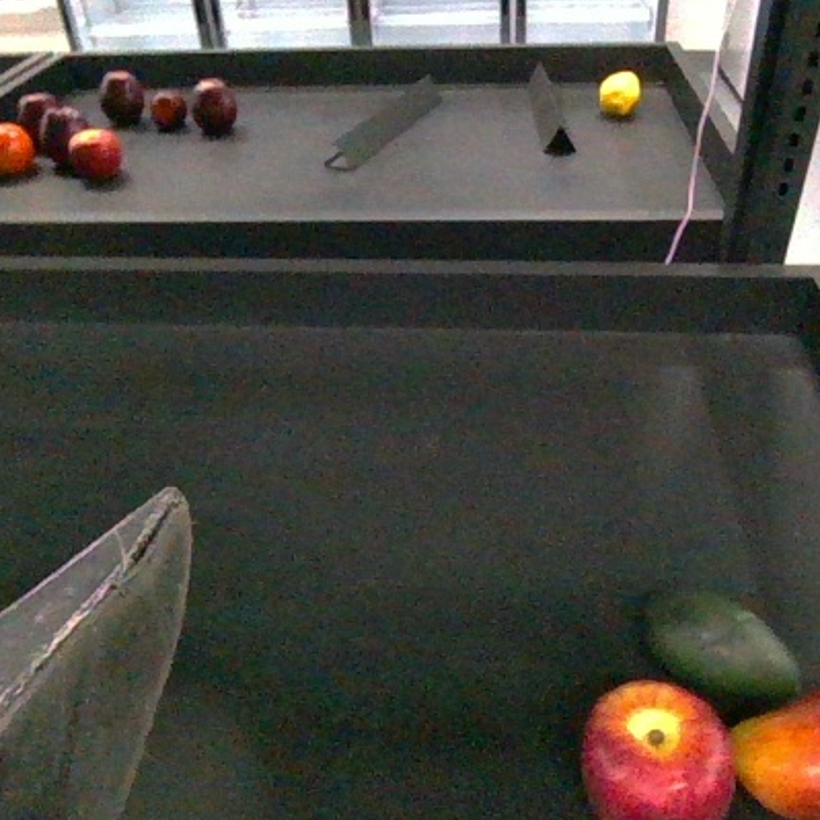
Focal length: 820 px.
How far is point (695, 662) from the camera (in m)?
0.49
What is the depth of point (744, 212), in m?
0.83
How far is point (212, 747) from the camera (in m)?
0.49
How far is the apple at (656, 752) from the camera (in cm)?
42.1
